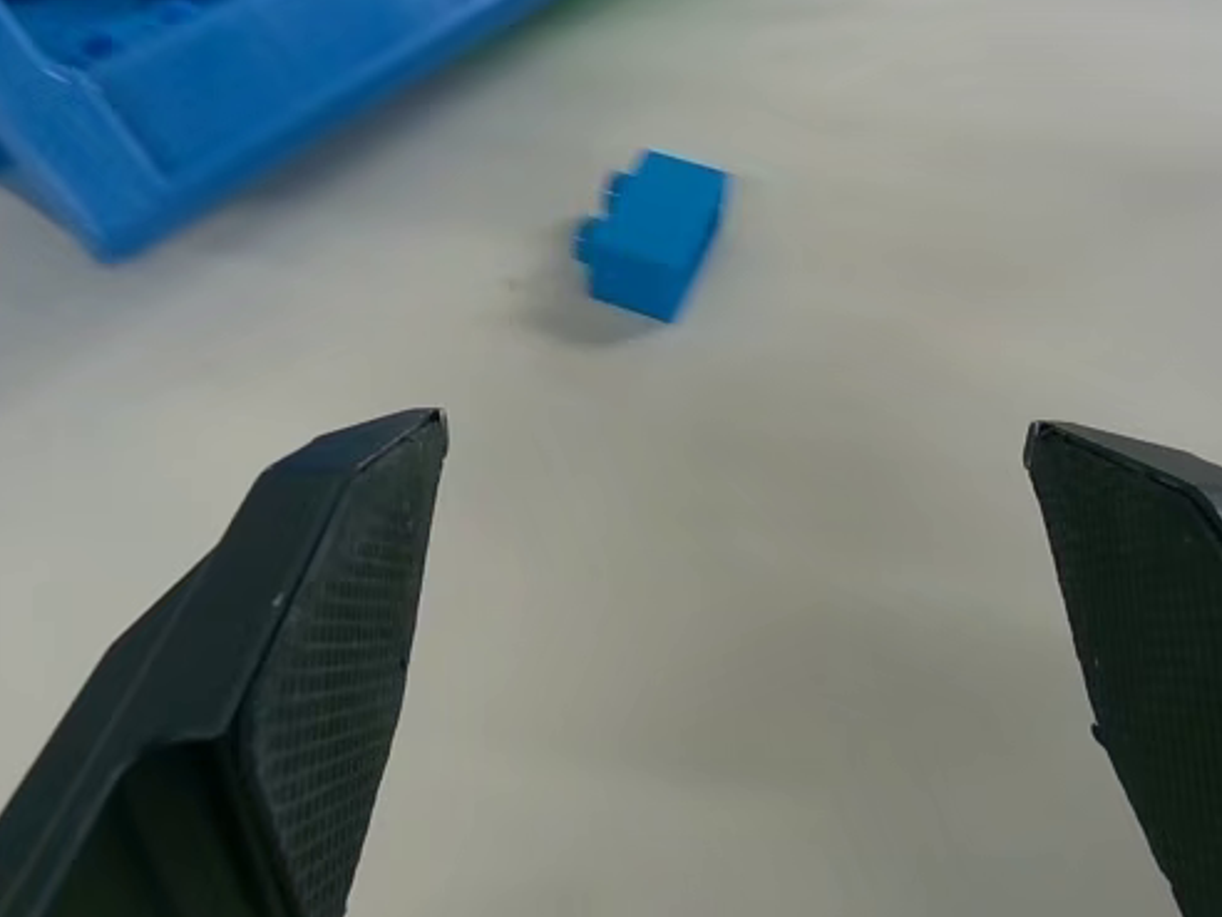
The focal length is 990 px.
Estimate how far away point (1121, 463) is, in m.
0.08
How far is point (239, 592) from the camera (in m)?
0.07
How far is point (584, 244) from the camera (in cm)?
18.4
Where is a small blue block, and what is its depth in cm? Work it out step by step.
Pixel: (644, 247)
Opposite edges: (598, 215), (707, 251)
Span in pixels = sqrt((707 - 598)^2 + (251 - 215)^2) = 115 px
Real span: about 2.2 cm
Distance = focal length * real span / span in pixels = 990 * 2.2 / 115 = 18.9 cm
